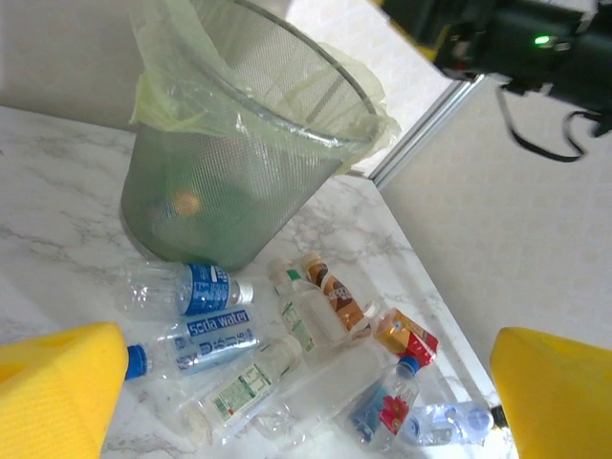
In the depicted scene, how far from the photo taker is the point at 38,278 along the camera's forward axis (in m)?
0.402

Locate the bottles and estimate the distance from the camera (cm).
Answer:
[207,290], 44.0 cm

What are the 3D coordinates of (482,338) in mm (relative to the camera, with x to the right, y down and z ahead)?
(390, 242, 817)

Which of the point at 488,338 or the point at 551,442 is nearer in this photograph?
the point at 551,442

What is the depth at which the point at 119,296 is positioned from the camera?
1.438ft

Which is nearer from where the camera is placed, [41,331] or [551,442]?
[551,442]

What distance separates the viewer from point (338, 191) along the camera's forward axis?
0.869m

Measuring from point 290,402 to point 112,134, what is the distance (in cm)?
48.5

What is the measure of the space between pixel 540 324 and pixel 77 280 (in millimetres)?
801

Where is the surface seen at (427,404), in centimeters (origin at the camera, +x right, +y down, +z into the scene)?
(19.8, 28.5, 59.8)

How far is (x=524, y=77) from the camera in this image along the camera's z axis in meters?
0.274

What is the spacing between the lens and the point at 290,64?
1.721 feet

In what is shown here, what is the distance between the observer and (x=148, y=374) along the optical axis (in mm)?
400

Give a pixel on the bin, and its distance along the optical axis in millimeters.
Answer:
(239, 163), 364 millimeters

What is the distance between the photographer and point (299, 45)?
50.9 centimetres

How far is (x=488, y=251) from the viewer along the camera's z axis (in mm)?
818

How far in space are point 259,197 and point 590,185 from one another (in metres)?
0.633

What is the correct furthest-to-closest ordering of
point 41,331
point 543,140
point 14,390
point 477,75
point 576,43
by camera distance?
point 543,140, point 41,331, point 477,75, point 576,43, point 14,390

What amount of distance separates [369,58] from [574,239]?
1.687ft
